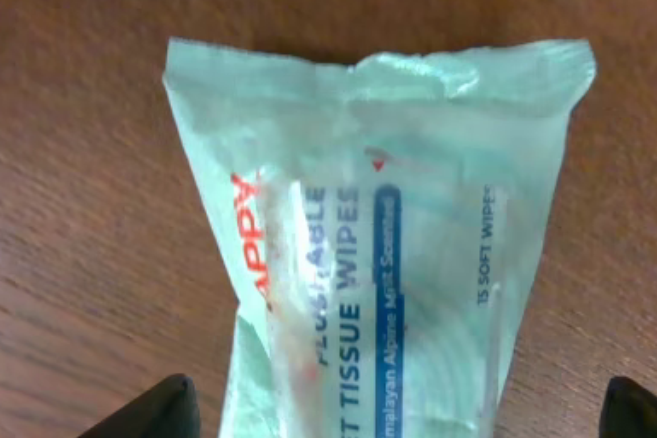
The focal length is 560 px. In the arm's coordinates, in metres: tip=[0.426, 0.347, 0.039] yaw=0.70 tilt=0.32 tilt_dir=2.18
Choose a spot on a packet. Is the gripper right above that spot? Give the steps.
Packet: at (391, 336)
Going straight down, the gripper lands at: (391, 407)
Gap right in the picture ≈ -0.001 m
Gap up in the picture ≈ 0.015 m
Picture right, in the arm's axes = (cos(yaw), sin(yaw)) = (cos(0.70), sin(0.70)) = (0.765, 0.644)
Picture up, in the arm's axes = (-sin(yaw), cos(yaw)) = (-0.644, 0.765)
Move = gap right × picture right + gap up × picture up = -0.001 × (0.765, 0.644) + 0.015 × (-0.644, 0.765) = (-0.010, 0.011) m
Target = tip + move = (0.426, 0.347) + (-0.010, 0.011) = (0.416, 0.358) m
Length of the move = √((-0.010)² + 0.011²) = 0.015 m
Lined up (within 0.02 m)? 0.015 < 0.02, so yes
